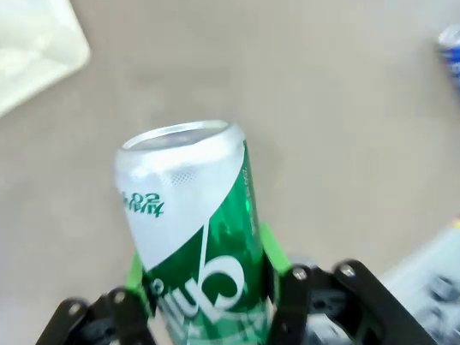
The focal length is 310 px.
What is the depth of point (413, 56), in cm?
26.5
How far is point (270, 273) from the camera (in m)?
0.110
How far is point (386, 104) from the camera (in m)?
0.273
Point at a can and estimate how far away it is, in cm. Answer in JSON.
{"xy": [185, 180], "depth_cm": 9.7}
